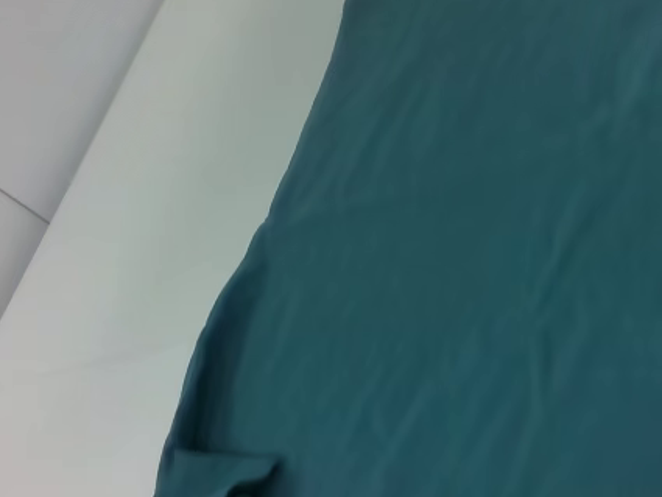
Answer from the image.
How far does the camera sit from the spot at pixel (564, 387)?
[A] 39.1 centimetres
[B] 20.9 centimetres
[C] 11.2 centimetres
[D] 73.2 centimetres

A

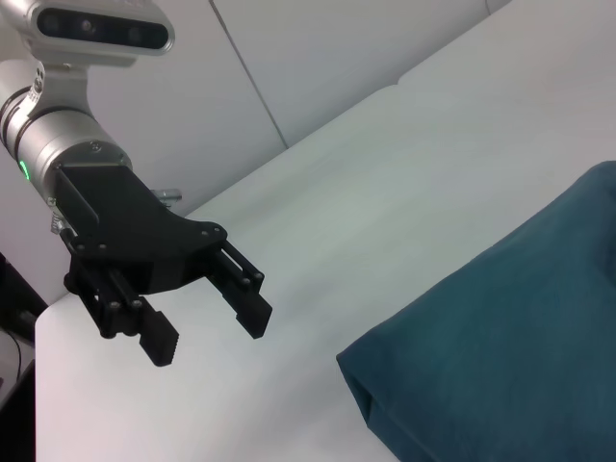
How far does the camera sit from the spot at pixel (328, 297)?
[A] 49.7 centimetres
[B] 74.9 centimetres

A

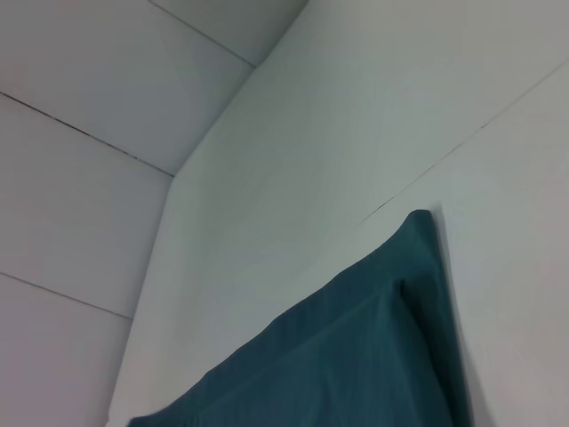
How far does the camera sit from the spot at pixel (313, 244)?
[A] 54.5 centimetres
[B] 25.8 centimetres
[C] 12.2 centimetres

A

